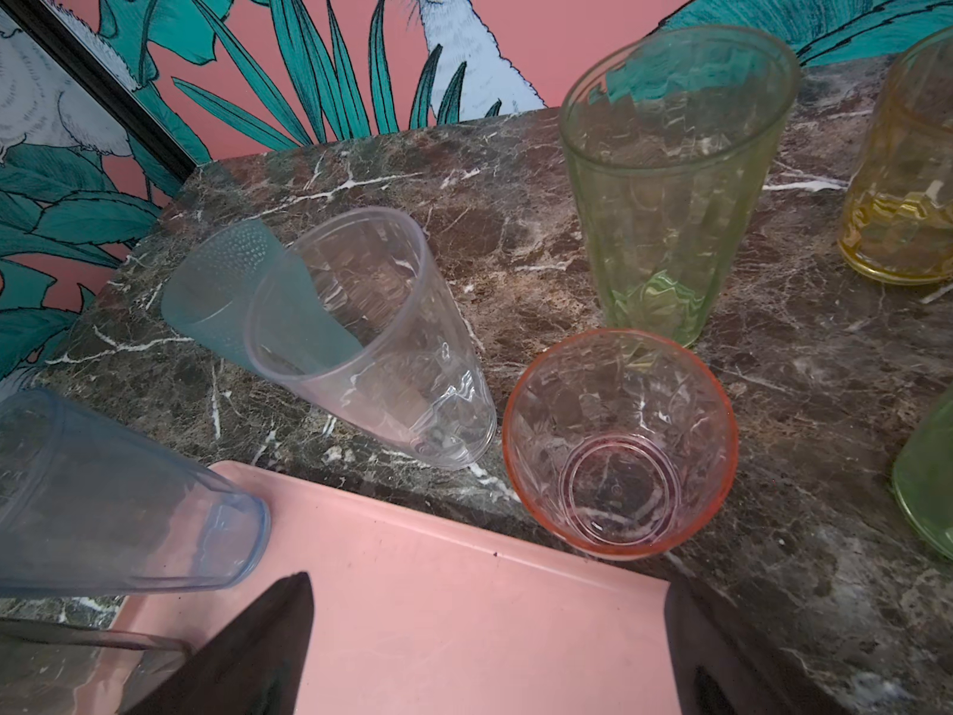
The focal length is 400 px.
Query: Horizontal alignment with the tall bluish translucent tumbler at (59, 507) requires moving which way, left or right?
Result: left
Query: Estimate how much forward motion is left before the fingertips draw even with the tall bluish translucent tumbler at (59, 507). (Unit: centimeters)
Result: approx. 6.5 cm
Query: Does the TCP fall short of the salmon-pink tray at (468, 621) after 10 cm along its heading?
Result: no
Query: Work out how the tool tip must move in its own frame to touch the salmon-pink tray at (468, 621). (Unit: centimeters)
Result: 0.7 cm to the left, then 12.2 cm down, then 7.4 cm forward
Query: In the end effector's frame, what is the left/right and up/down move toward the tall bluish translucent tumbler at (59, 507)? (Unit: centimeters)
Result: 17.6 cm to the left, then 3.5 cm down
